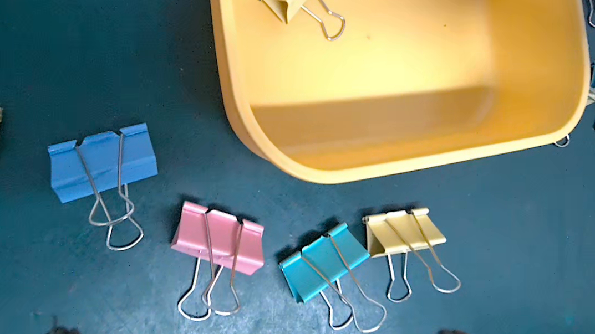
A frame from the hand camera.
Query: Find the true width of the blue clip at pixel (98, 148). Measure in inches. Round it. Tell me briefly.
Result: The width across the blue clip at pixel (98, 148) works out to 1 in.
